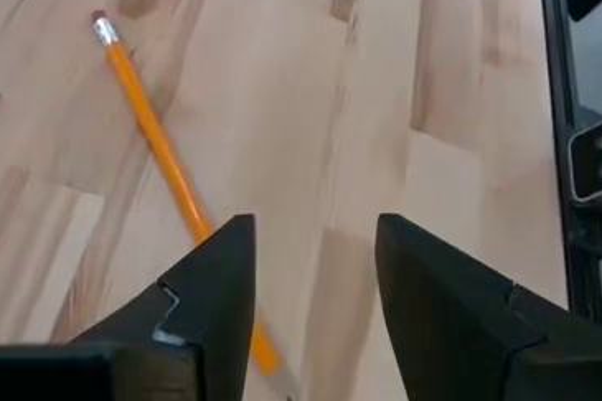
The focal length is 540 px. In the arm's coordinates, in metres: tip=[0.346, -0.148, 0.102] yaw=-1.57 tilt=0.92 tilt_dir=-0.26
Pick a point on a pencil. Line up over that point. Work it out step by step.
Pencil: at (178, 185)
Going straight down, the gripper lands at: (209, 347)
Gap right in the image ≈ -0.018 m
Gap up in the image ≈ 0.064 m
Image right, in the arm's axes = (cos(yaw), sin(yaw)) = (cos(-1.57), sin(-1.57)) = (0.001, -1.000)
Image up, in the arm's axes = (-sin(yaw), cos(yaw)) = (1.000, 0.001)
Move = gap right × image right + gap up × image up = -0.018 × (0.001, -1.000) + 0.064 × (1.000, 0.001) = (0.064, 0.018) m
New position = tip + move = (0.346, -0.148) + (0.064, 0.018) = (0.410, -0.130) m
Distance to move = √(0.064² + 0.018²) = 0.066 m
Already lined up (within 0.02 m)? 0.066 ≥ 0.02, so no
